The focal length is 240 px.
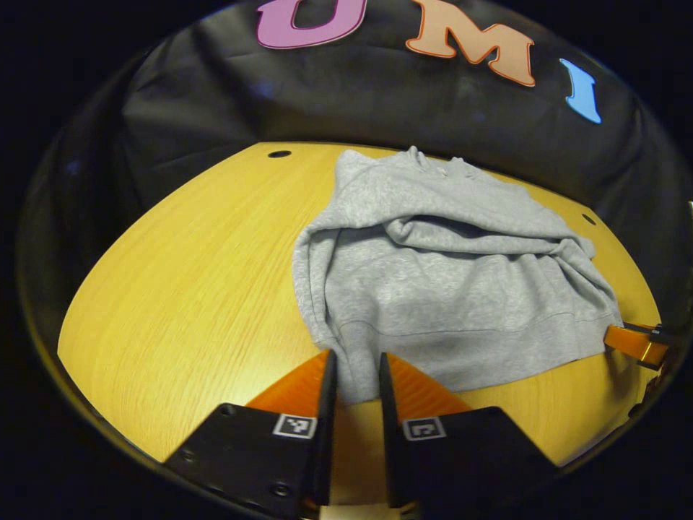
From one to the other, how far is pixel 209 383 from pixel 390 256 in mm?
197

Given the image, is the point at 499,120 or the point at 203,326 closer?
the point at 203,326

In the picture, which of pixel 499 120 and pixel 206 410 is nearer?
pixel 206 410

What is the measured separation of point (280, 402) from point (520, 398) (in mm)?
177

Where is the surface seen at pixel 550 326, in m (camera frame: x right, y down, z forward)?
(0.186, 0.069, 0.141)

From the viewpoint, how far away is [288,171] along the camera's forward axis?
0.40 m

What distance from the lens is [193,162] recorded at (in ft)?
1.63

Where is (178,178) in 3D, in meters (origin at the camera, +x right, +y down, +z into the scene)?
(-0.496, -0.272, 0.504)

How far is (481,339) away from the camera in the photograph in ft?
0.48

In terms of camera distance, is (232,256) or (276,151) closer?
(232,256)

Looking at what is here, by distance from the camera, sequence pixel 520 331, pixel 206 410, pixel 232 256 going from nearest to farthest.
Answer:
1. pixel 206 410
2. pixel 520 331
3. pixel 232 256

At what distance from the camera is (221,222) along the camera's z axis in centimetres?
27.7

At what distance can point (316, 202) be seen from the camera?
12.14 inches

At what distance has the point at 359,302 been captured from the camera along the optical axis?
6.54 inches

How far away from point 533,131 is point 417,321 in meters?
0.61

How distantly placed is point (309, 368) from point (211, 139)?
0.69 meters

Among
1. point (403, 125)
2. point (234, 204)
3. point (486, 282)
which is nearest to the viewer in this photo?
point (486, 282)

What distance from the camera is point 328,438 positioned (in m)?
0.06

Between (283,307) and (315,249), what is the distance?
63 mm

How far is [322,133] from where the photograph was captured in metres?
0.51

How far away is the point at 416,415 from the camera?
0.226ft

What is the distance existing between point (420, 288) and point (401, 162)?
0.32 meters

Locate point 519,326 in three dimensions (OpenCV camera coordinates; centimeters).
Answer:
(14.9, 6.6, 15.2)
